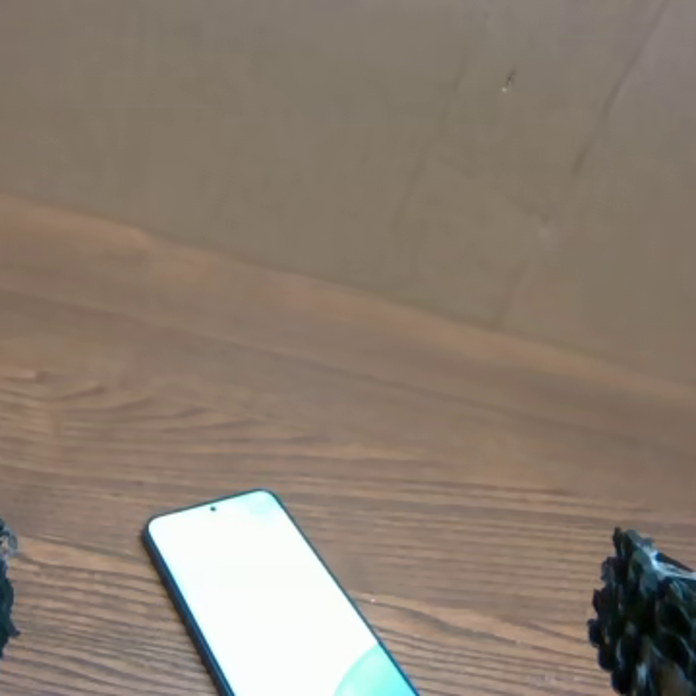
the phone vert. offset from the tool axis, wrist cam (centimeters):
down: 16.2
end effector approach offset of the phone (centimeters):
11.8
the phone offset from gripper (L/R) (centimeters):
left: 1.1
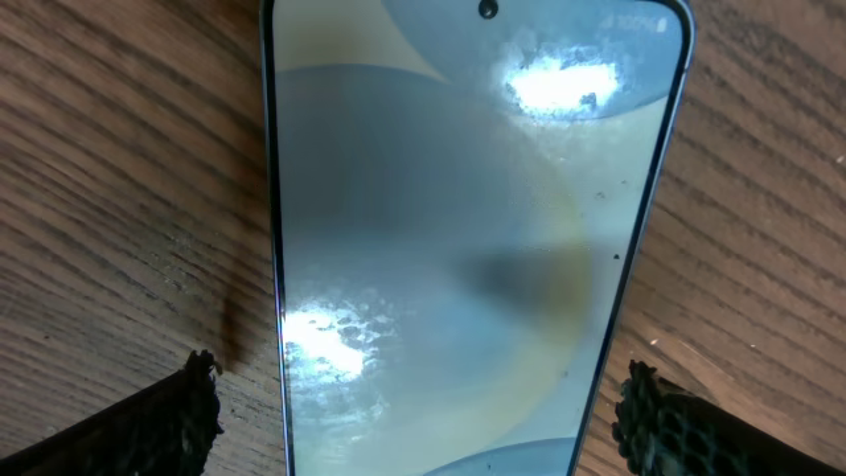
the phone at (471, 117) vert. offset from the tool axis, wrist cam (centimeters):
up: 5.6
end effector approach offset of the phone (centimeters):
1.6
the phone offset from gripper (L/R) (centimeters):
right: 1.0
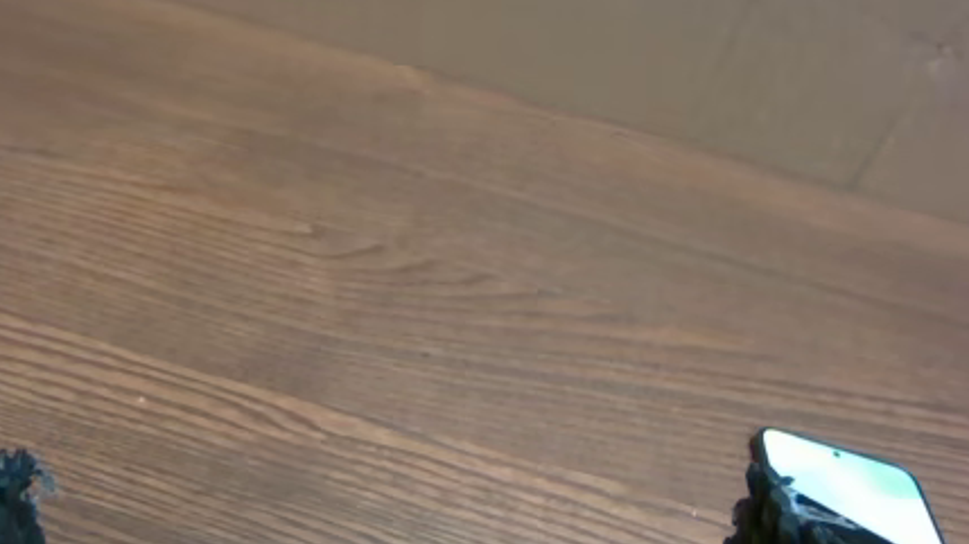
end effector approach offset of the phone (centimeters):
17.5
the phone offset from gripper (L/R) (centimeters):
right: 21.2
